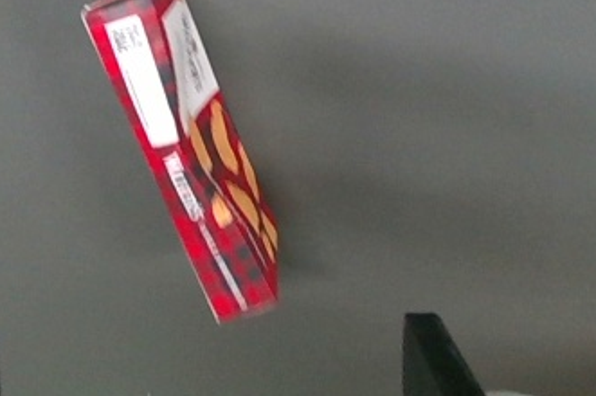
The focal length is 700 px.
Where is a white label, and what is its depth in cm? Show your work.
Position in the image: (126, 33)
Opposite edges: (121, 18), (166, 145)
Span in pixels = sqrt((166 - 121)**2 + (145 - 18)**2) = 135 px
Actual span ~ 7.5 cm
Depth = focal length * actual span / span in pixels = 700 * 7.5 / 135 = 38.9 cm
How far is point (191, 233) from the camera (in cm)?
41.8
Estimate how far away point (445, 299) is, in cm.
54.2
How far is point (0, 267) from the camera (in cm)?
54.9
